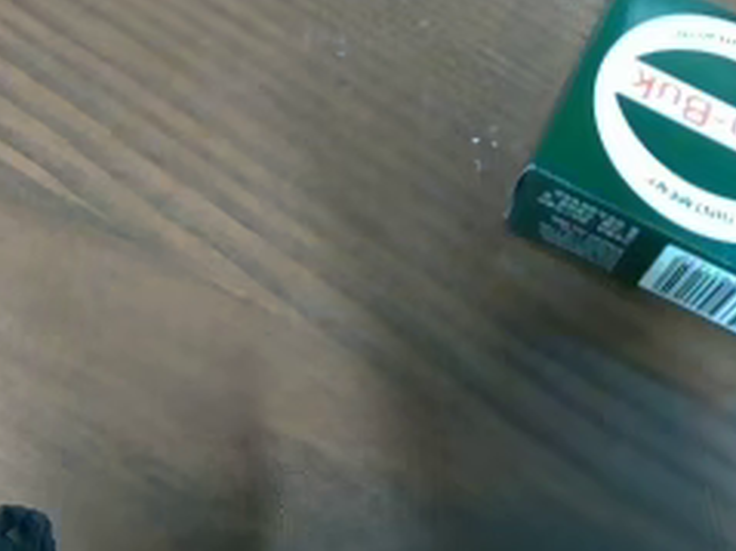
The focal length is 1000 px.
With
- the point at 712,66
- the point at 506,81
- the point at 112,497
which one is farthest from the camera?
the point at 506,81

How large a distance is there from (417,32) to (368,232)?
0.054 meters

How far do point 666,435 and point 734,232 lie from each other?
43 millimetres

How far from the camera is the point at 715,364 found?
0.203m

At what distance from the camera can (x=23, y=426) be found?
18.7 centimetres

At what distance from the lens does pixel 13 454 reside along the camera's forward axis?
7.26 inches

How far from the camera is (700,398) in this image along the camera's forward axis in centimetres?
20.0

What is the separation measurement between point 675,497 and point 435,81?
0.339 ft

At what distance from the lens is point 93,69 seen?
0.713 ft

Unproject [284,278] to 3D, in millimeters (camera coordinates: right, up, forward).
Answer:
(-16, 0, 202)

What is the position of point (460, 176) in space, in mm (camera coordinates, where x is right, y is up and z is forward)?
(20, 21, 215)

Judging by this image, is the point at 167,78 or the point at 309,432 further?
the point at 167,78

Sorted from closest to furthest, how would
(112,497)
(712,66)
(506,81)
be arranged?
(112,497) → (712,66) → (506,81)

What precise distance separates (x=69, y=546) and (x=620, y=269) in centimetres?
11.4

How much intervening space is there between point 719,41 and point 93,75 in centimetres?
13.3

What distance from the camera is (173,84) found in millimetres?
218

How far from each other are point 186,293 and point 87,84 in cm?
5.2

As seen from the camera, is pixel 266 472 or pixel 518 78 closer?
pixel 266 472

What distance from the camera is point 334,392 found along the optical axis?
0.193 m

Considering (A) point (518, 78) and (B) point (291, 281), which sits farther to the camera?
(A) point (518, 78)

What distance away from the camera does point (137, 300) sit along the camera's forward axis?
0.648ft

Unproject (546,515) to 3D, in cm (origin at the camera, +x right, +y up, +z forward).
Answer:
(3.4, -4.5, 18.7)

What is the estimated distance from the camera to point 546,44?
23.3 centimetres
